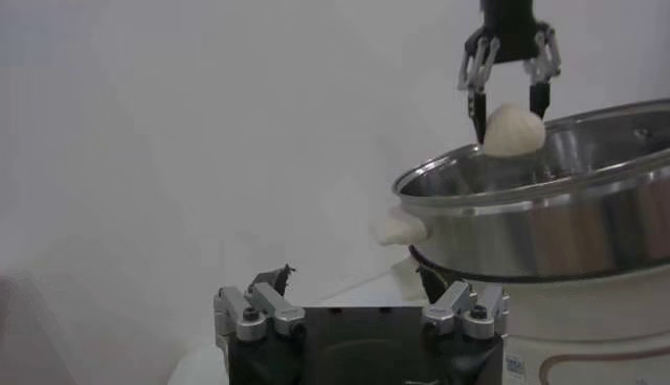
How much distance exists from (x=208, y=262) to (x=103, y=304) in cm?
19.7

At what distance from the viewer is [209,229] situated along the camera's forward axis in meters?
0.63

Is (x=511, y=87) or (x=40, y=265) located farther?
(x=511, y=87)

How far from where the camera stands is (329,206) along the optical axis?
2.178ft

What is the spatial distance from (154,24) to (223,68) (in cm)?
12.4

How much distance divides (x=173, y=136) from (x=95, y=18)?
0.21 meters

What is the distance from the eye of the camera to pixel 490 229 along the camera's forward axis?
0.895 feet

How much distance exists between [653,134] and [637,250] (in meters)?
0.20

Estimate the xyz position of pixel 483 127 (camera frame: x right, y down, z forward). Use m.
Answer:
(0.162, -0.074, 0.381)

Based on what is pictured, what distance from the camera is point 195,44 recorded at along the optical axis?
0.57 meters

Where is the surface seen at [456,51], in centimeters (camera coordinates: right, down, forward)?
(23.3, -27.6, 66.6)

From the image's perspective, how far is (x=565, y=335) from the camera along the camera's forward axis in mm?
271

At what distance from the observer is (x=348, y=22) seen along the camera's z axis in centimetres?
61.5

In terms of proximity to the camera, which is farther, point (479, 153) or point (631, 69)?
point (631, 69)

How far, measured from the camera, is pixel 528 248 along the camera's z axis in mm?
262

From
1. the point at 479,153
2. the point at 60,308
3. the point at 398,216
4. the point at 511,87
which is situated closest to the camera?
the point at 398,216

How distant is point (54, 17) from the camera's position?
0.53 m

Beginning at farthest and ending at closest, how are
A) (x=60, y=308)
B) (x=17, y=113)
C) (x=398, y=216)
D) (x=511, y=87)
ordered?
(x=511, y=87), (x=60, y=308), (x=17, y=113), (x=398, y=216)

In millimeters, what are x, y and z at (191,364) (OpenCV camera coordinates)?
(-258, 301, 604)

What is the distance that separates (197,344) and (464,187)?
56.5 centimetres

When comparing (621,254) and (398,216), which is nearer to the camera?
(621,254)

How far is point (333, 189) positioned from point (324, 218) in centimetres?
5.7

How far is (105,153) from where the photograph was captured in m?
0.57
